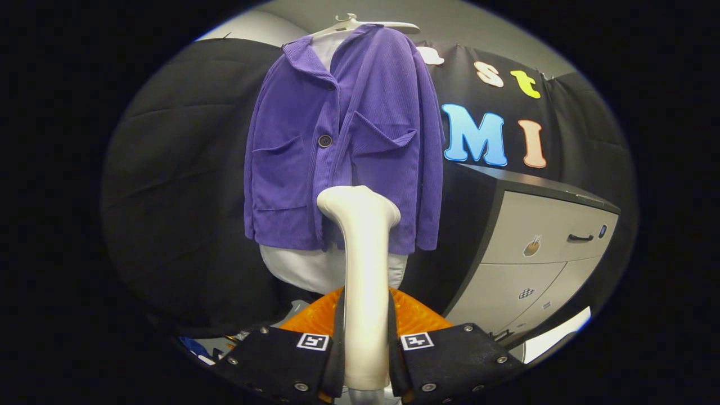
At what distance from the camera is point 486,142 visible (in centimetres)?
66.8

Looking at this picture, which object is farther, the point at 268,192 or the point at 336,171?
the point at 268,192

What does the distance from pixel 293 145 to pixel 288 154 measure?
0.019 meters

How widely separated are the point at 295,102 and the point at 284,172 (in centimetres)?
15.2

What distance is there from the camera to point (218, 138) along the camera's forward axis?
56.7 cm

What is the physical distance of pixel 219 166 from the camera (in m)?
0.615

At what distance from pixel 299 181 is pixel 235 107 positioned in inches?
31.47

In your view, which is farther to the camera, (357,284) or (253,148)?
(253,148)

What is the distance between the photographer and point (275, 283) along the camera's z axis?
1.031 metres

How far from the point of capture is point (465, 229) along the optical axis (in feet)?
1.048

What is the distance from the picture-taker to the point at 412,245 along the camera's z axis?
0.285 meters

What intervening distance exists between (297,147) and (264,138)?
0.092 metres

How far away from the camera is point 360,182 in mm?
269

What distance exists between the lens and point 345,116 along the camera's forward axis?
0.242 metres

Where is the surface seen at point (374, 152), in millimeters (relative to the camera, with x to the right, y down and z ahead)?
(12, -90, 242)

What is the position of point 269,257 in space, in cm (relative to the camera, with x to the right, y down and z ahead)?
(-20.8, 12.0, 35.0)

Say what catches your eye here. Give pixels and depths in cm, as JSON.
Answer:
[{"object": "jacket", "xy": [338, 145], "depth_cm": 24.5}, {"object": "steamer", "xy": [363, 252], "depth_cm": 12.6}]

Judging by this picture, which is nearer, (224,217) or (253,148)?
(253,148)
